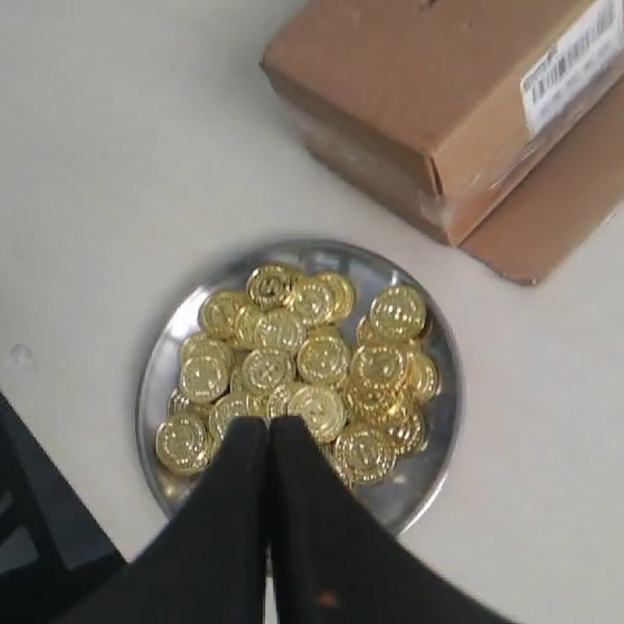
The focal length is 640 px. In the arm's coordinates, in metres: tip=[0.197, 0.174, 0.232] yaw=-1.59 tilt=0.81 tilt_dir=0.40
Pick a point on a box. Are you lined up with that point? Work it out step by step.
Box: pixel (434, 103)
Spot straight below the gripper: (439, 512)
Gap right in the picture ≈ 0.024 m
Gap up in the picture ≈ 0.190 m
Picture right, in the arm's axes = (cos(yaw), sin(yaw)) = (cos(-1.59), sin(-1.59)) = (-0.019, -1.000)
Picture up, in the arm's axes = (-sin(yaw), cos(yaw)) = (1.000, -0.019)
Move = gap right × picture right + gap up × picture up = 0.024 × (-0.019, -1.000) + 0.190 × (1.000, -0.019) = (0.190, -0.028) m
New position = tip + move = (0.197, 0.174) + (0.190, -0.028) = (0.387, 0.146) m
Length of the move = √(0.190² + (-0.028)²) = 0.192 m
Lined up (within 0.02 m)? 0.192 ≥ 0.02, so no
